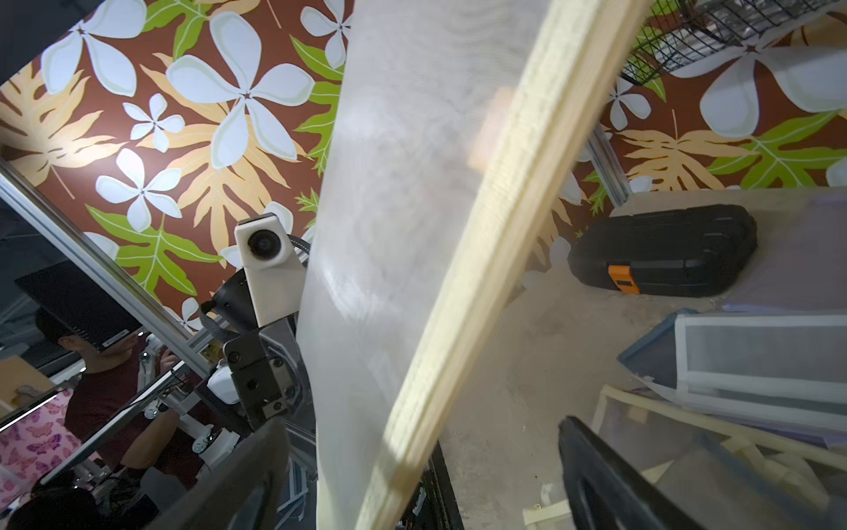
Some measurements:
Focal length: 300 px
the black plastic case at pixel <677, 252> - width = 0.143m
